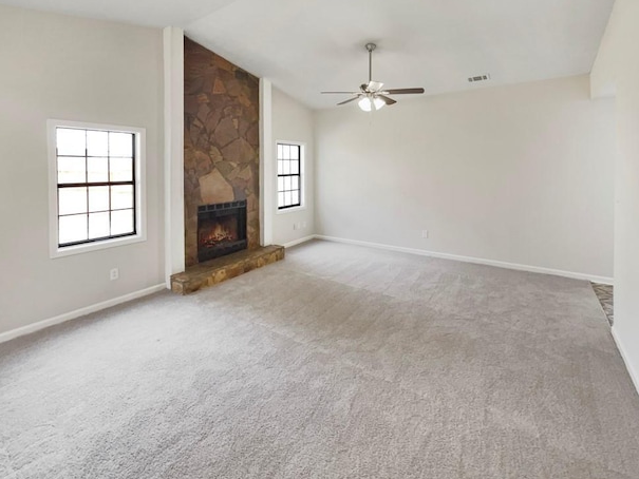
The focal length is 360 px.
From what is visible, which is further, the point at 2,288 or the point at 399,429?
the point at 2,288

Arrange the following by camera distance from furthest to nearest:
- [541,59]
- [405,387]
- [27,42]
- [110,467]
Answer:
[541,59] → [27,42] → [405,387] → [110,467]

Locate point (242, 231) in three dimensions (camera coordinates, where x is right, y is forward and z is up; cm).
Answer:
(-132, 619, 13)

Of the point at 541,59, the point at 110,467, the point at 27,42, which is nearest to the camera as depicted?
the point at 110,467

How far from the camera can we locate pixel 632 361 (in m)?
2.81

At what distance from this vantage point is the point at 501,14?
3717mm

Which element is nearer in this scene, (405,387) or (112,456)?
(112,456)

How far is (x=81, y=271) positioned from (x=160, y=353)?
156 cm

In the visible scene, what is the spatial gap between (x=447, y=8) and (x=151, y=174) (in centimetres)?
383

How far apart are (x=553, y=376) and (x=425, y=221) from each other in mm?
4138

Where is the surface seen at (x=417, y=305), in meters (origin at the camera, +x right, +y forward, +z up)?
(1.16, 4.30, -0.78)

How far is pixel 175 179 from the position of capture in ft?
15.4

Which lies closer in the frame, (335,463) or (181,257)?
(335,463)

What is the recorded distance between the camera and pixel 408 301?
443cm

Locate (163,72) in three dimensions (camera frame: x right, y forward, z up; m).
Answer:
(-1.92, 4.45, 2.06)

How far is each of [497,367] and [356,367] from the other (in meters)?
1.14

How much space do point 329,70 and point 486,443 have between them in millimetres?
5193

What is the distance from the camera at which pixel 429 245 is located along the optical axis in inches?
265

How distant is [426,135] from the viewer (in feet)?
21.2

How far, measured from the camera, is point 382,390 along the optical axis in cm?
262

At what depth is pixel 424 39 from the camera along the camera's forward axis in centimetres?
440

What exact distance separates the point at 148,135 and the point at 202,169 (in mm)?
952

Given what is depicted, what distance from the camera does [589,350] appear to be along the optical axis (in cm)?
322
